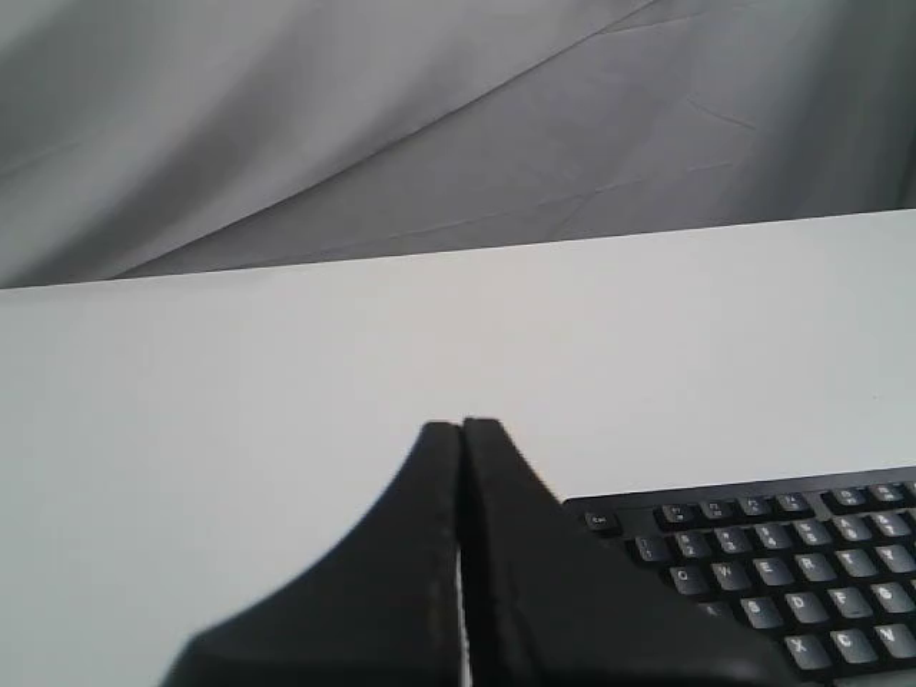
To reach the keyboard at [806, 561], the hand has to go right.
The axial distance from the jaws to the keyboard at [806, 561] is 15.5 centimeters.
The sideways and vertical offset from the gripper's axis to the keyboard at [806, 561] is 15.4 centimeters to the right and 14.2 centimeters down.
